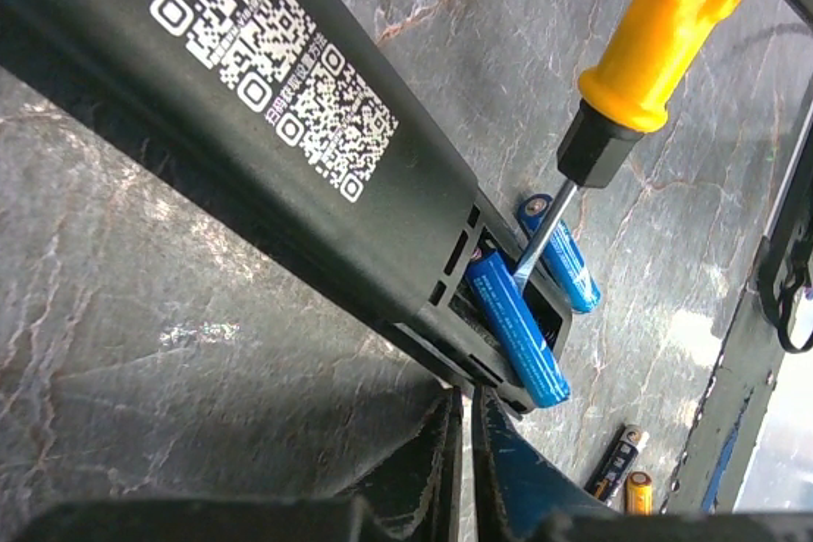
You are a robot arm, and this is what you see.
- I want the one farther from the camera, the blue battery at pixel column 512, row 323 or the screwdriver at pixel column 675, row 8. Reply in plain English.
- Between the blue battery at pixel column 512, row 323 and the screwdriver at pixel column 675, row 8, the one lying at greater depth is the blue battery.
